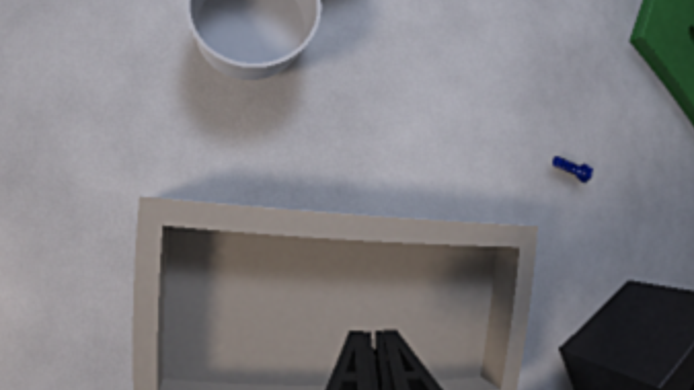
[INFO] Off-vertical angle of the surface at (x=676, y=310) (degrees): 0
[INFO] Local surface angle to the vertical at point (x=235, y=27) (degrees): 90
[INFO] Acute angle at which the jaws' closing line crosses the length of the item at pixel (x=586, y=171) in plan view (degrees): 16
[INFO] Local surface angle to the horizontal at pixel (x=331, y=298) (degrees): 0
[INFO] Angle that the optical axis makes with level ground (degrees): 75
